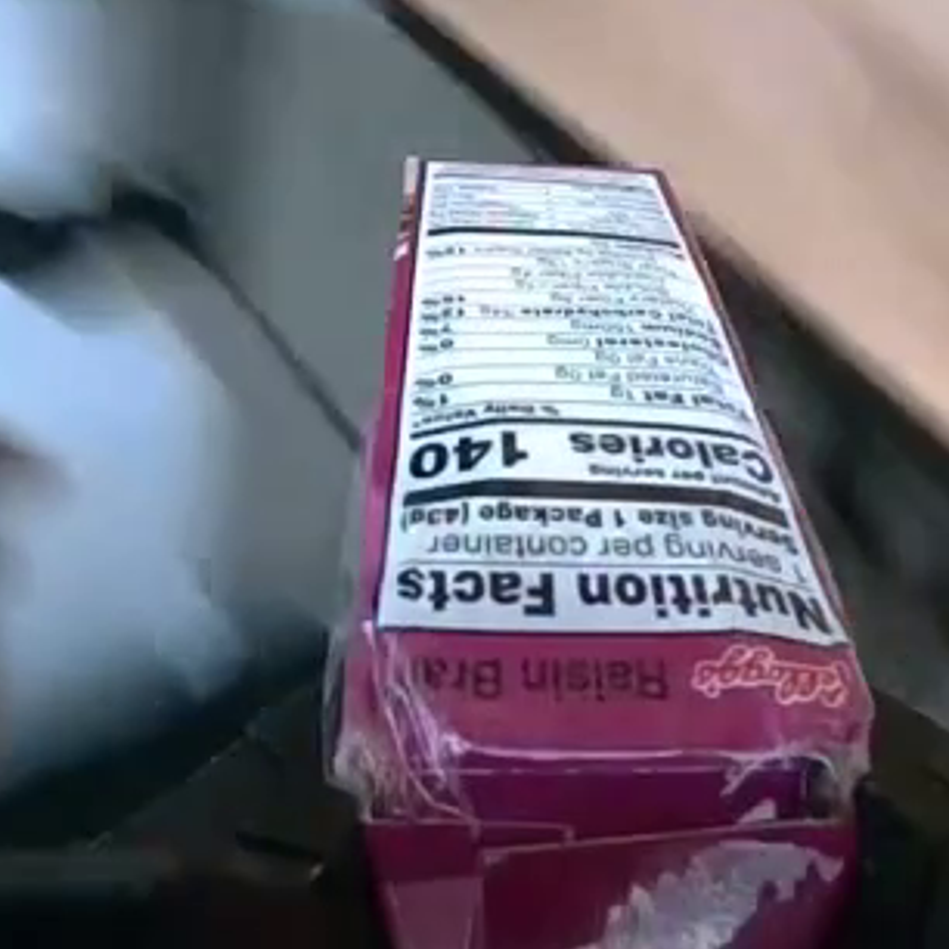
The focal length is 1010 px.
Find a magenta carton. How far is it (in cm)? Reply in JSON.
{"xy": [600, 721], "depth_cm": 6.8}
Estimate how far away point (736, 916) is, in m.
0.070
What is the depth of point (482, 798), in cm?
6.6
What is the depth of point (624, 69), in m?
0.399
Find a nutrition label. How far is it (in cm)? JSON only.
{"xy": [593, 513], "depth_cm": 8.3}
